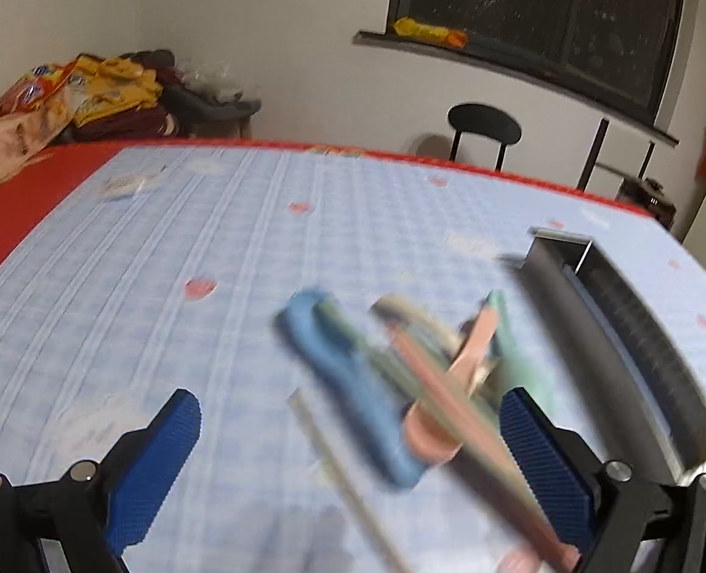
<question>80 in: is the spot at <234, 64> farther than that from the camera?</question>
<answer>No</answer>
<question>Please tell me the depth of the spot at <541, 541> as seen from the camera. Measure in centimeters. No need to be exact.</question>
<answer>Around 15 cm</answer>
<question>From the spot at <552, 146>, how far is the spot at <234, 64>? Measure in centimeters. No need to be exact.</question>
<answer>Around 123 cm</answer>
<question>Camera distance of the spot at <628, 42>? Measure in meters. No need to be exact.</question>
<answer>Around 1.08 m</answer>
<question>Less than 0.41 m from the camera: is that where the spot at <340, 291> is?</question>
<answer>Yes</answer>
